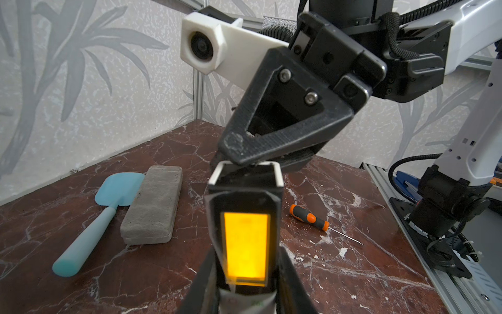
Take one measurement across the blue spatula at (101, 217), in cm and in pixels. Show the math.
Physical size ≈ 19.2 cm
Opposite edges: (65, 276), (130, 172)
Size in the image = √((130 − 65)² + (276 − 172)²) = 123 px
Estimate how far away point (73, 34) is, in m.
0.346
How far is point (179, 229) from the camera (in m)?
0.303
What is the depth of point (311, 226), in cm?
36.7
